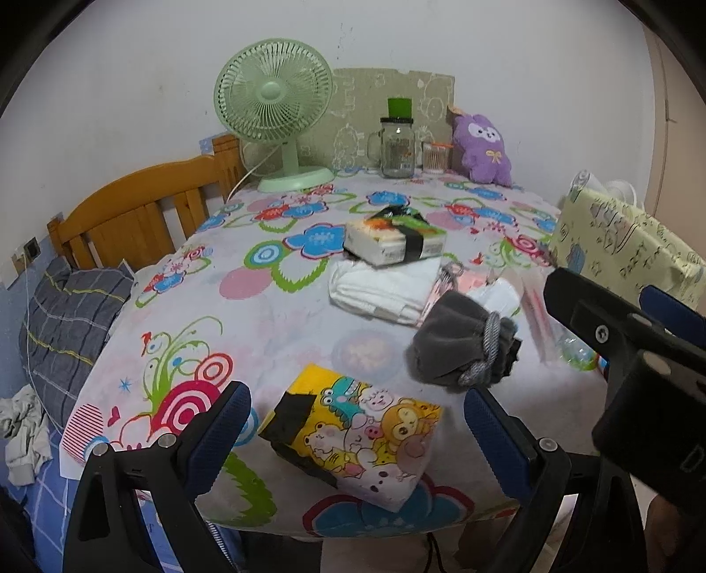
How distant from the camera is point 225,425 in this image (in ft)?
0.281

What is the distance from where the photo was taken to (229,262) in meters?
0.282

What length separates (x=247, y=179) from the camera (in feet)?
2.051

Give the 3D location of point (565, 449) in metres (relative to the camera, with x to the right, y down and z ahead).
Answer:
(0.121, 0.082, 0.106)

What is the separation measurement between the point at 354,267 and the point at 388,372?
3.40 inches

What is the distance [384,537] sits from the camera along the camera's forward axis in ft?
0.317

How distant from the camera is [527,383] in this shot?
0.146 m

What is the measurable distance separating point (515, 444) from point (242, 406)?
0.343 ft

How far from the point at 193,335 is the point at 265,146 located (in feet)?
1.972

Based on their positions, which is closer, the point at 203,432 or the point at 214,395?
the point at 203,432

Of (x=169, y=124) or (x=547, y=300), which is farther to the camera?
(x=169, y=124)

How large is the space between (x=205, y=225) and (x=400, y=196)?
1.092ft

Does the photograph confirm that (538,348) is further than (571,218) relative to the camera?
No

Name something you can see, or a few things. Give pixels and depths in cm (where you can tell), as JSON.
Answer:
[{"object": "green desk fan", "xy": [276, 110], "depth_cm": 36.2}, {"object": "grey checked pillow", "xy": [66, 318]}, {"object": "flowered cloth", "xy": [265, 318], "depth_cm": 20.7}, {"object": "glass mug-jar", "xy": [397, 148]}, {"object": "purple plush toy", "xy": [483, 150], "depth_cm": 50.8}]

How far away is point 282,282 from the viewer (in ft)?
0.799

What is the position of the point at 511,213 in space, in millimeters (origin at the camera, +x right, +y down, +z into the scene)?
(257, -157, 379)

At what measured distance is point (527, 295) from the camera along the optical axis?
0.703ft

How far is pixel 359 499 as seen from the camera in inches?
4.09
